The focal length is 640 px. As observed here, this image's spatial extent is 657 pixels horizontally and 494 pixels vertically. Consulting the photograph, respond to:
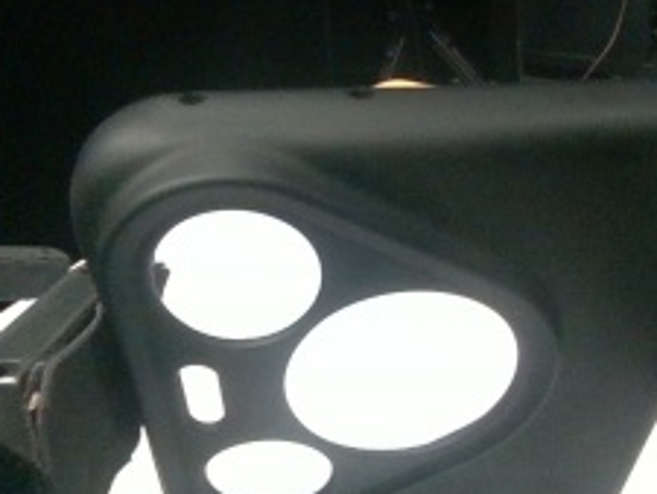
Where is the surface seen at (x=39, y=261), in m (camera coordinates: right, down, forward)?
(-0.129, 0.007, 0.284)

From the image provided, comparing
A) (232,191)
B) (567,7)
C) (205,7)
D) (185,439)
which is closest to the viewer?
(232,191)

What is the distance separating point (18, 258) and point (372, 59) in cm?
135.8

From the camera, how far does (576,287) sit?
0.242ft

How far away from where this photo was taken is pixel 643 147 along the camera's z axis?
2.58 inches

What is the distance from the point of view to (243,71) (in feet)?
4.17

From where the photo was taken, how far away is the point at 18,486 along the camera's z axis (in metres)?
0.07

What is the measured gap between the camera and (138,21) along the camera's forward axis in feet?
3.50

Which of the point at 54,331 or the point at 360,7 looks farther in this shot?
the point at 360,7

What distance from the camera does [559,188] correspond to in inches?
2.64

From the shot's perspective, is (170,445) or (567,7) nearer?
(170,445)

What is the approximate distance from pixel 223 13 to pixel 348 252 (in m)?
1.23

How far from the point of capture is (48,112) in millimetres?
990

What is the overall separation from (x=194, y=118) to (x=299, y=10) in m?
1.36

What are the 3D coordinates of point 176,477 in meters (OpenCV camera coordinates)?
(-0.021, 0.032, 0.089)

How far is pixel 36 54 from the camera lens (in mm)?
953

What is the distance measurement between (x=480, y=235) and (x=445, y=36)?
1538 mm

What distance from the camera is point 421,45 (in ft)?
4.94

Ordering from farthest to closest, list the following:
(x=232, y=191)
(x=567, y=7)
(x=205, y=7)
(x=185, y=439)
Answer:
(x=567, y=7)
(x=205, y=7)
(x=185, y=439)
(x=232, y=191)

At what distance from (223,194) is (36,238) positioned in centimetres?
107.8

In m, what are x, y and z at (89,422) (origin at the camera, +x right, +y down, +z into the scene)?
(-0.029, 0.021, 0.077)

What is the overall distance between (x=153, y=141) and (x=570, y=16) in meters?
1.54

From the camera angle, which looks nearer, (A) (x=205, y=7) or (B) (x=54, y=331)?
(B) (x=54, y=331)
